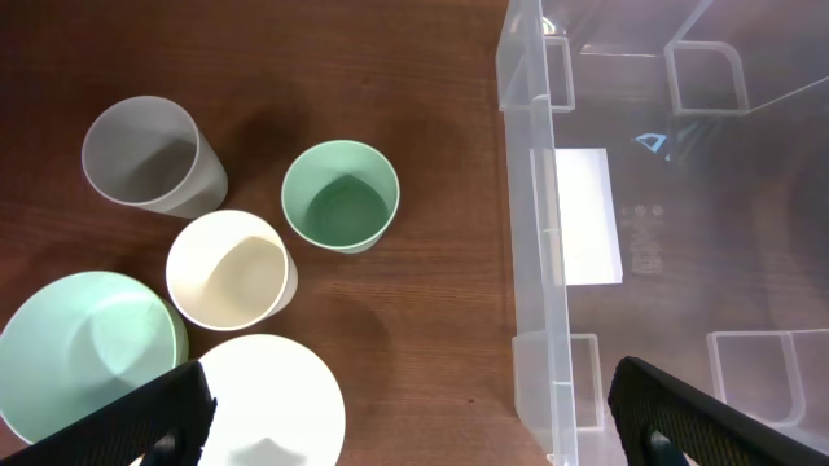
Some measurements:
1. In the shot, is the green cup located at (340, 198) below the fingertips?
No.
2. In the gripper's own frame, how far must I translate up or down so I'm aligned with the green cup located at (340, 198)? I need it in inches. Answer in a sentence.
In the gripper frame, the vertical correction needed to align with the green cup located at (340, 198) is 2.4 in down.
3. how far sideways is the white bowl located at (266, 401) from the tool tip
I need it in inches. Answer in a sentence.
The horizontal offset in the image from the tool tip to the white bowl located at (266, 401) is 4.6 in left.
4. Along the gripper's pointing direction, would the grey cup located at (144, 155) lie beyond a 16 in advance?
No.
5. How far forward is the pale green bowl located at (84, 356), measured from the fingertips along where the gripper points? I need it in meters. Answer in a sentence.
Looking down the gripper's axis, the fingertips are behind the pale green bowl located at (84, 356) by 0.178 m.
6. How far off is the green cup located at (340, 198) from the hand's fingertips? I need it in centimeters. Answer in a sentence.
From the end effector fingertips to the green cup located at (340, 198) it is 28.5 cm.
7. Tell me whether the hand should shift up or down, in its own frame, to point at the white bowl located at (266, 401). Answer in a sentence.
In the gripper's frame, the vertical direction toward the white bowl located at (266, 401) is down.
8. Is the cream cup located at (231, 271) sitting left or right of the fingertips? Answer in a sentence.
Measured against the claw, the cream cup located at (231, 271) lies left.
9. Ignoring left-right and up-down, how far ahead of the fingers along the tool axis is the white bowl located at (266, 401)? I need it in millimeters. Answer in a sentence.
The along-axis distance from the fingertips to the white bowl located at (266, 401) works out to 165 mm.
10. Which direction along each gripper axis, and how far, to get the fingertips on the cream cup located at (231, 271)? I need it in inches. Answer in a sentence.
Using the gripper's own axes, the move from the fingertips to the cream cup located at (231, 271) is 5.9 in left, 4.1 in down and 8.8 in forward.
